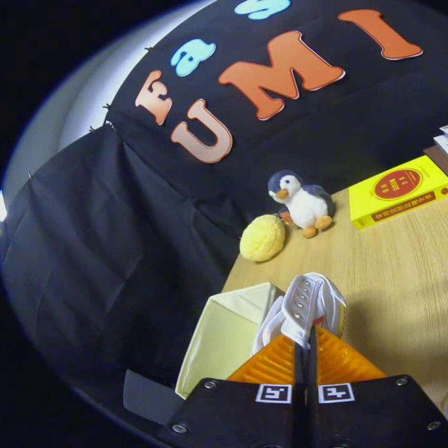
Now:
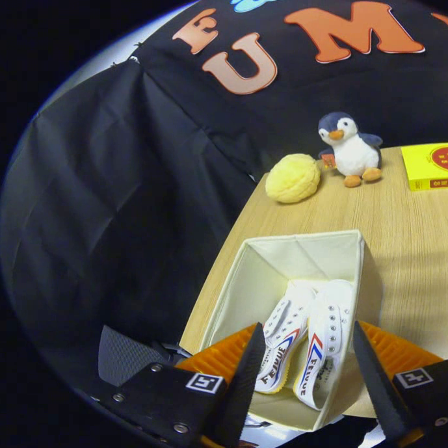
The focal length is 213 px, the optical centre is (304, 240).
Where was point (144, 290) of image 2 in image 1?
[160, 345]
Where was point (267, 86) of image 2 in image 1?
[229, 153]
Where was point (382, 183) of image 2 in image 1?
[334, 228]
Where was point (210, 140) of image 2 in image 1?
[197, 210]
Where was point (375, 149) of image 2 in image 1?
[322, 198]
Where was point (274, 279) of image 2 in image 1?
[245, 325]
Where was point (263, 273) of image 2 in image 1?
[233, 321]
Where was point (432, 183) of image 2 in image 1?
[374, 217]
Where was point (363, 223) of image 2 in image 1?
[317, 270]
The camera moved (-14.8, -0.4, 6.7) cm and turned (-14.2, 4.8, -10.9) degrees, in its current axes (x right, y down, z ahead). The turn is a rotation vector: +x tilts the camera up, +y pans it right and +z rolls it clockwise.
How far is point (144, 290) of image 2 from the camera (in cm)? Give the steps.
Same point in image 1: (160, 345)
Lens distortion: too large to triangulate
Depth by eye ≈ 73.9 cm
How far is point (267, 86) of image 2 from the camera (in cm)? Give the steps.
Same point in image 1: (229, 153)
Lens distortion: too large to triangulate
Depth by eye ≈ 59.3 cm
